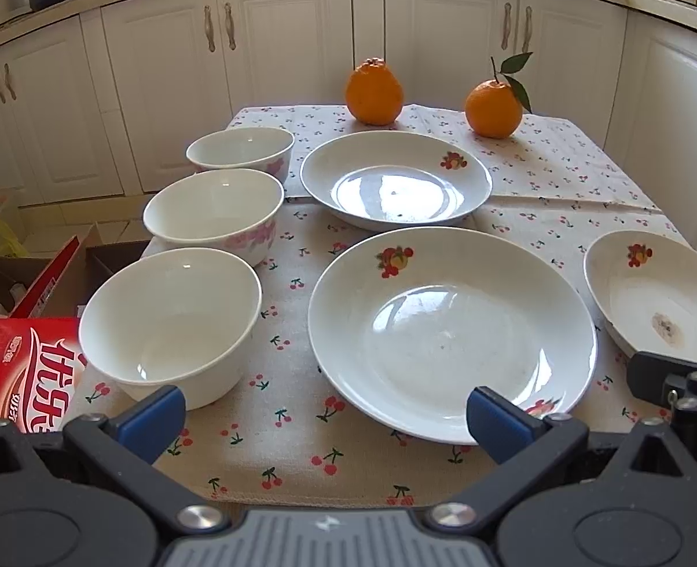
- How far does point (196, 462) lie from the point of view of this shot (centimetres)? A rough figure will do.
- 21 centimeters
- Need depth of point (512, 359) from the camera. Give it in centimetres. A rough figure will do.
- 26 centimeters
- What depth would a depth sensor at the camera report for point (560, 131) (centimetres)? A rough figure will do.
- 60 centimeters
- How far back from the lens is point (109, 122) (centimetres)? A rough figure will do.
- 120 centimeters
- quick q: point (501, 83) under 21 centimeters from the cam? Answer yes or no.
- no
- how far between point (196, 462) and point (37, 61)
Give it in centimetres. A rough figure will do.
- 150 centimeters
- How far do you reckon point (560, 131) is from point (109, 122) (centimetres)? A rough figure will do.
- 131 centimeters
